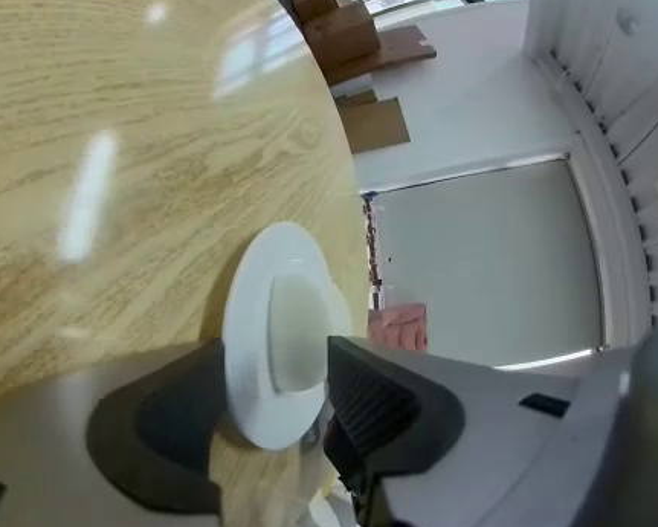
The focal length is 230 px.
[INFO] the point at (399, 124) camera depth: 2.05 m
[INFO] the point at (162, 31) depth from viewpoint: 0.06 m
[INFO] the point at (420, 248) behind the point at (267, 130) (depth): 1.93 m
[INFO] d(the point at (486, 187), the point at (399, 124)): 1.01 m
